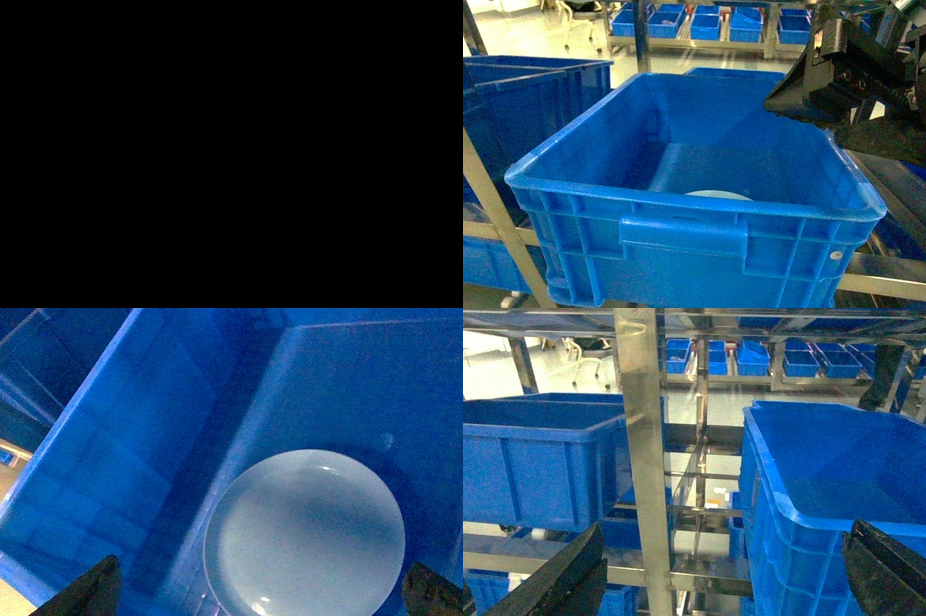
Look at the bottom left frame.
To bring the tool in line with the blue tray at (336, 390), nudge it right.
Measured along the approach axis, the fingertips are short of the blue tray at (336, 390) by 34 cm.
